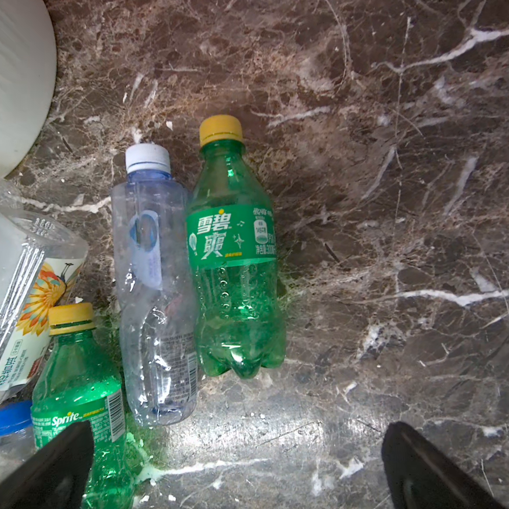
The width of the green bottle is 5.6 centimetres.
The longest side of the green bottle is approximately 15.9 centimetres.
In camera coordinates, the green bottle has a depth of 17.8 centimetres.
